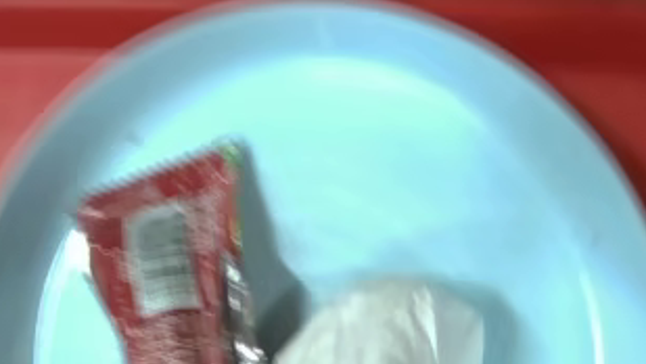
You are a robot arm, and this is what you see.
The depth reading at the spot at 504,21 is 184mm.
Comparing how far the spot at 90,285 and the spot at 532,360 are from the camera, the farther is the spot at 90,285.
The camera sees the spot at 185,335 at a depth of 180mm.
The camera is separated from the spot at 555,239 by 164mm.
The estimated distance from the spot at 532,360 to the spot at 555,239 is 30mm.
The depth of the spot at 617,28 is 179mm.
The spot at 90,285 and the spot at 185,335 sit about 36mm from each other.
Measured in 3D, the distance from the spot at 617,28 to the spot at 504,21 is 28mm.
